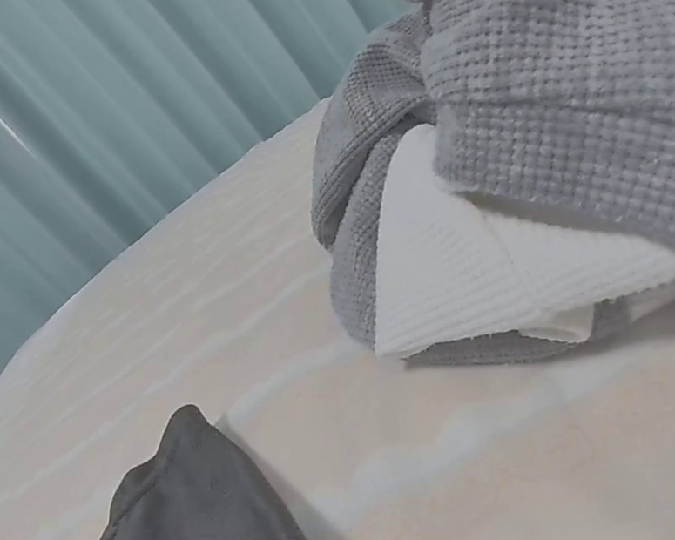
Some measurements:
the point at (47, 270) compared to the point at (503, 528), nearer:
the point at (503, 528)
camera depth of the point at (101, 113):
122.7cm
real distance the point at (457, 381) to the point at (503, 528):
5.2cm
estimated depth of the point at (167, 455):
16.9cm
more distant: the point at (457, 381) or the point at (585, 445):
the point at (457, 381)
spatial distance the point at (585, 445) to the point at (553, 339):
3.0cm
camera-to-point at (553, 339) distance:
11.5cm
